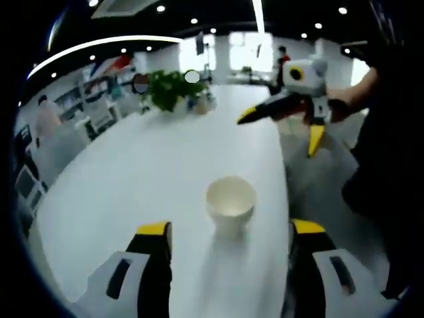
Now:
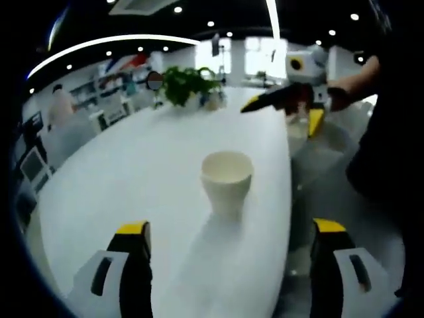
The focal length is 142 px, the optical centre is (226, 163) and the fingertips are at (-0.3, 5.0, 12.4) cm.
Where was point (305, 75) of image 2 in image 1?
[305, 85]
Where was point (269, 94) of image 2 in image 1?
[267, 105]
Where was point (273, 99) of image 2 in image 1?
[270, 110]
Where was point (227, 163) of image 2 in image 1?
[230, 191]
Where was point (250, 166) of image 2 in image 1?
[252, 193]
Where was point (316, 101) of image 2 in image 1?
[316, 115]
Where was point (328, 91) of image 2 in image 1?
[328, 103]
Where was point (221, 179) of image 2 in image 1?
[226, 209]
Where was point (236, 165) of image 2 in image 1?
[239, 193]
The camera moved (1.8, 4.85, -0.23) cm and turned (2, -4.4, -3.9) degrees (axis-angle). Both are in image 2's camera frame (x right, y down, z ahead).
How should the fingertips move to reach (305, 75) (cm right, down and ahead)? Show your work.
Match in image 1: (305, 85)
Lens distortion: too large to triangulate
Estimated depth ≈ 19.1 cm
Right of the camera ≈ 14.2 cm
Down from the camera ≈ -16.0 cm
From the fingertips = (right, down, depth) - fingertips = (14.2, -16.0, 19.1) - (-0.3, 5.0, 12.4) = (14.5, -21.0, 6.7) cm
Is that point where the fingertips would close? no
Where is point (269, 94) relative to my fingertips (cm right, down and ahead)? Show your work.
Match in image 1: (267, 105)
Lens distortion: too large to triangulate
Estimated depth ≈ 25.3 cm
Right of the camera ≈ 8.7 cm
Down from the camera ≈ -13.9 cm
From the fingertips = (right, down, depth) - fingertips = (8.7, -13.9, 25.3) - (-0.3, 5.0, 12.4) = (9.0, -18.9, 12.9) cm
Is that point where the fingertips would close? no
